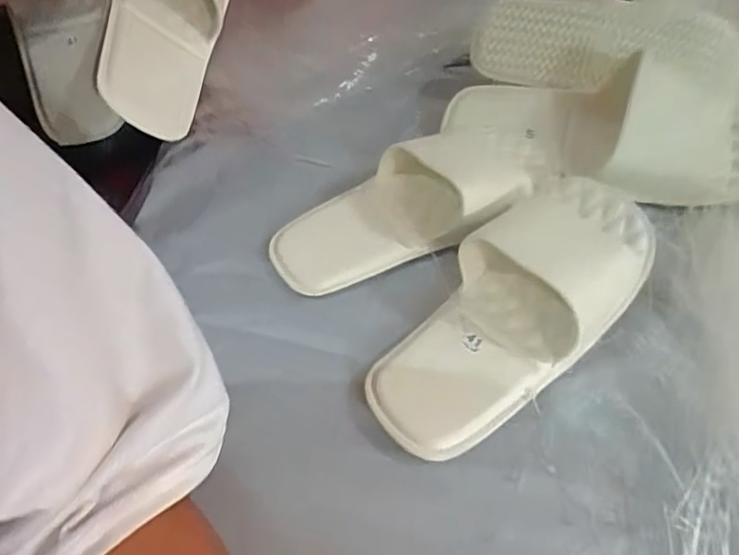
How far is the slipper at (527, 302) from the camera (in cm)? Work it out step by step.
Edges: (387, 433), (624, 198)
Physical span across the line of sight ≈ 21.1 cm
Span in the image = √((624 - 387)² + (433 - 198)²) = 334 px
Focal length ≈ 540 px
Depth = focal length · physical span / span in the image = 540 · 21.1 / 334 = 34.1 cm
